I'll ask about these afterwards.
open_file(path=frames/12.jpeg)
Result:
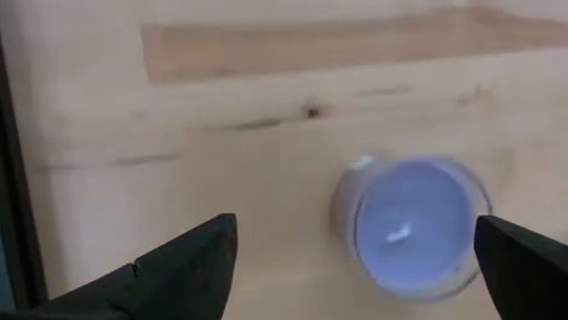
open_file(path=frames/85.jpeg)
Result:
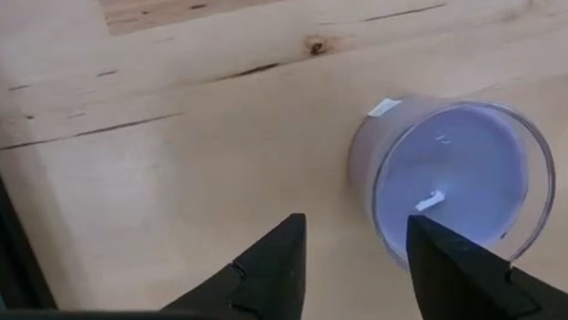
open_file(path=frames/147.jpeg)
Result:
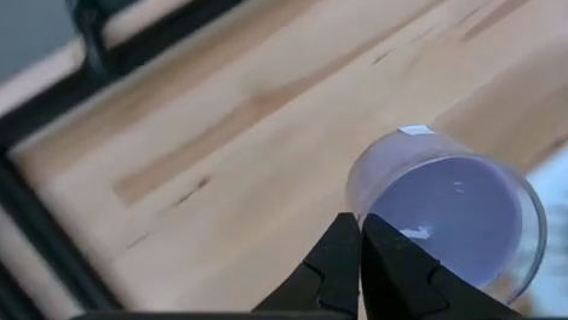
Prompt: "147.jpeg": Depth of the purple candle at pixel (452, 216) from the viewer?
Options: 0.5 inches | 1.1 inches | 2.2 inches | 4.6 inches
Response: 4.6 inches

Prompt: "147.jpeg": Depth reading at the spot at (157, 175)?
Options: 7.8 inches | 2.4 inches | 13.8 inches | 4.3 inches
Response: 13.8 inches

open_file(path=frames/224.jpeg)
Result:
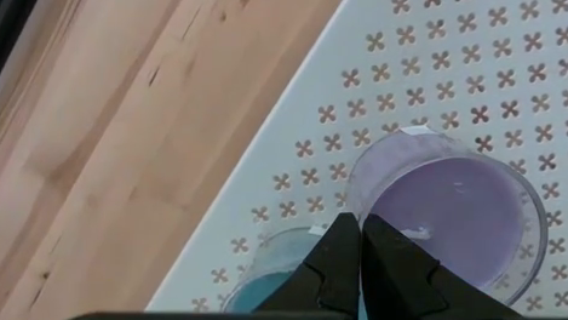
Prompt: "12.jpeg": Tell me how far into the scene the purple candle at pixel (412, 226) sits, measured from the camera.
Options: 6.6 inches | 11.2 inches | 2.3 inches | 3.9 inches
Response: 6.6 inches

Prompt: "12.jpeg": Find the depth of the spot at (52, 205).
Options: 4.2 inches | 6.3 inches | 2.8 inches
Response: 6.3 inches

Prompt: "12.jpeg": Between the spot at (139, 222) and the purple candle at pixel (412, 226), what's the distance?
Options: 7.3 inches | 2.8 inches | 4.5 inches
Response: 4.5 inches

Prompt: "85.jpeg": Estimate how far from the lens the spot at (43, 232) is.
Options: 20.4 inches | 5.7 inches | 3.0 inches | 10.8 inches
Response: 5.7 inches

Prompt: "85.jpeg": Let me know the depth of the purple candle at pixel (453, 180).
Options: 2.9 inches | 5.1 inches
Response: 5.1 inches

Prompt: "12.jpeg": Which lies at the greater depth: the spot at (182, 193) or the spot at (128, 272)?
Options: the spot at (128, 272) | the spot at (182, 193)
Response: the spot at (182, 193)

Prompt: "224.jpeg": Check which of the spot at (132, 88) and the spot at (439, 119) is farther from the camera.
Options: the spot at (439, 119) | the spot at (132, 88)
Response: the spot at (132, 88)

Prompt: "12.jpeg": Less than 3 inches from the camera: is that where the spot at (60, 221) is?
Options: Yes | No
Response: No

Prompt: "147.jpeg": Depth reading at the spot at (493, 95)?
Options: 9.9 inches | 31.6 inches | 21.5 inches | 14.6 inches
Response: 14.6 inches

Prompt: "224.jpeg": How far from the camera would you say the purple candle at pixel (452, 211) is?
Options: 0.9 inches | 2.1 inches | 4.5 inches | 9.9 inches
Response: 4.5 inches

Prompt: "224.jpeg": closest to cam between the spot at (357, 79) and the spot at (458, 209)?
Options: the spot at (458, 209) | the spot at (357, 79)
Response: the spot at (458, 209)

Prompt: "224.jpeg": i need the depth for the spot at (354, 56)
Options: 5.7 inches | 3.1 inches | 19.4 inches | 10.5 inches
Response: 5.7 inches

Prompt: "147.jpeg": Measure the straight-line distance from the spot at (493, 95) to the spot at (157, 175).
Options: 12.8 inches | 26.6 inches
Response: 12.8 inches

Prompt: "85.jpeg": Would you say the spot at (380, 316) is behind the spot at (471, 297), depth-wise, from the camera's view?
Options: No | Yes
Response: Yes

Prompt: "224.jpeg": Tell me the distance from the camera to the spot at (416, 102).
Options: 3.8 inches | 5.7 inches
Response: 5.7 inches

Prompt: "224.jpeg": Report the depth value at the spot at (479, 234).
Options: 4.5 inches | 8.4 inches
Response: 4.5 inches

